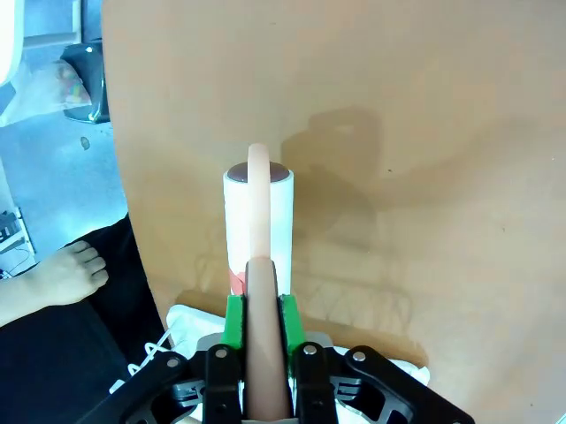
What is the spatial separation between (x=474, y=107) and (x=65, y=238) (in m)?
2.511

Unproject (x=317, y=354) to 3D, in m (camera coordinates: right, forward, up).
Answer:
(0.011, 0.099, -0.045)

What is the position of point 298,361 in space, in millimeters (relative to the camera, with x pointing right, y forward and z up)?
(5, 97, -47)

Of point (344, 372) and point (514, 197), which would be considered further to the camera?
point (514, 197)

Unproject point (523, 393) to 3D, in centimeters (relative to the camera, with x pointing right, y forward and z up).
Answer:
(27.7, 25.4, -20.3)

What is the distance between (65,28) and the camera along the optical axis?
43.83 inches

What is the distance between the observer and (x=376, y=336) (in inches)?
11.77

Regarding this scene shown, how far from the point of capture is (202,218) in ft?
1.025

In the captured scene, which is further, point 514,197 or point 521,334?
point 521,334

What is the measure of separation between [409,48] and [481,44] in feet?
0.160

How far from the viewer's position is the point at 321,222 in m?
0.264

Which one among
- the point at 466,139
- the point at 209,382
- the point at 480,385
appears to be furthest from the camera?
the point at 480,385

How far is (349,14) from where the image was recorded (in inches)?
7.07

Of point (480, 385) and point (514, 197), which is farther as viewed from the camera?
point (480, 385)

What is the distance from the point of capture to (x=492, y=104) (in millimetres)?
168

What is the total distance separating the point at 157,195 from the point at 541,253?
36.0cm

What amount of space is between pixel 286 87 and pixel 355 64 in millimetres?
55

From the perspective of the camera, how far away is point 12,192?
2.212m

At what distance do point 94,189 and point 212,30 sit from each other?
63.72 inches

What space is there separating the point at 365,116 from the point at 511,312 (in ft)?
0.694

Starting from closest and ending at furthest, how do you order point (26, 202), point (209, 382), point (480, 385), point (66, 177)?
point (209, 382)
point (480, 385)
point (66, 177)
point (26, 202)

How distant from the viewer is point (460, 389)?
0.289 m

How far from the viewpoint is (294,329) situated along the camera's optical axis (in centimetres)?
11.7
